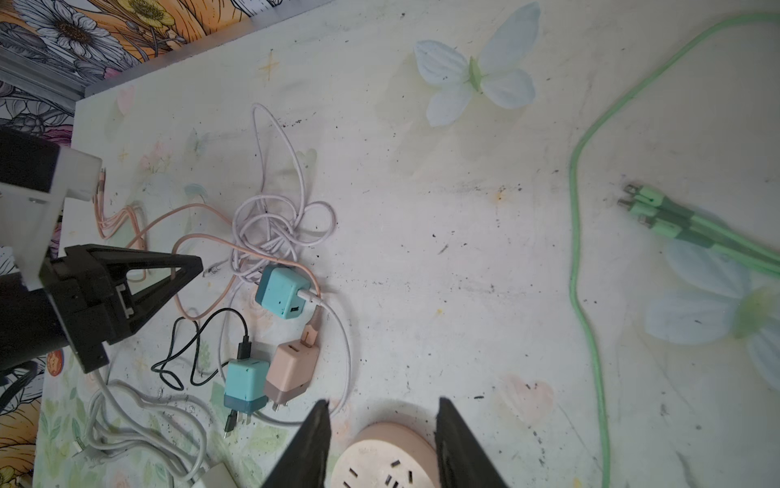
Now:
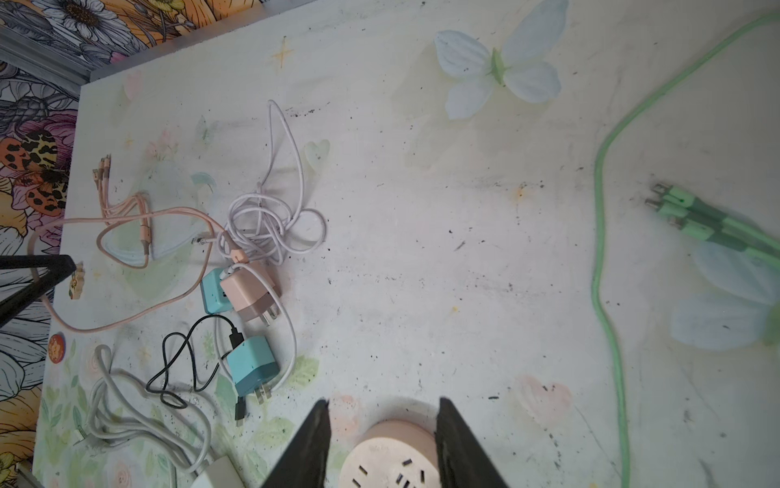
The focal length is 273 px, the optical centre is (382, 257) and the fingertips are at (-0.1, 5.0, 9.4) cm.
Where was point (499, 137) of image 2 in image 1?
[478, 142]
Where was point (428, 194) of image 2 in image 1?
[412, 200]
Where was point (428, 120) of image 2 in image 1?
[410, 127]
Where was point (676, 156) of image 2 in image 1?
[647, 158]
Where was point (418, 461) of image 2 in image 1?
[406, 462]
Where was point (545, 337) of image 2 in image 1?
[527, 336]
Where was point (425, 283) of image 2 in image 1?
[410, 286]
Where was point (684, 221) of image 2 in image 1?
[654, 220]
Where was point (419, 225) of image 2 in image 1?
[403, 230]
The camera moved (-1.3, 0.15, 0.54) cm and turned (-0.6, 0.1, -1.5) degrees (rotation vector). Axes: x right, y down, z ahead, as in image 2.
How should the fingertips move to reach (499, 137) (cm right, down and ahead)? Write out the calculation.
In image 1: (478, 142)
Lens distortion: small
Corrected for the turn = (478, 142) rotated by (0.6, -0.1, 1.5) degrees = (481, 141)
Disparity in x = 481 - 499 = -18 px
Pixels from centre = 481 - 382 = 99 px
Depth = (focal length * move right - pixels from centre * move ahead) / disparity = (273 * (-1.3) - 99 * 0.54) / (-18) = (-354.9 - 53.46) / (-18) = -408.36 / (-18) = 22.7 cm
Right of the camera ~ 9.7 cm
Down from the camera ~ -9.4 cm
From the fingertips = (right, down, depth) - fingertips = (9.7, -9.4, 22.7) - (-0.1, 5.0, 9.4) = (9.8, -14.4, 13.3) cm
Between the fingers? no
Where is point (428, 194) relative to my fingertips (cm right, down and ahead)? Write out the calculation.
In image 1: (412, 200)
Lens distortion: small
Corrected for the turn = (412, 200) rotated by (0.6, -0.1, 1.5) degrees = (413, 198)
Disparity in x = 413 - 428 = -15 px
Pixels from centre = 413 - 382 = 31 px
Depth = (focal length * move right - pixels from centre * move ahead) / disparity = (273 * (-1.3) - 31 * 0.54) / (-15) = (-354.9 - 16.74) / (-15) = -371.64 / (-15) = 24.8 cm
Right of the camera ~ 4.2 cm
Down from the camera ~ -5.4 cm
From the fingertips = (right, down, depth) - fingertips = (4.2, -5.4, 24.8) - (-0.1, 5.0, 9.4) = (4.3, -10.4, 15.4) cm
Between the fingers? no
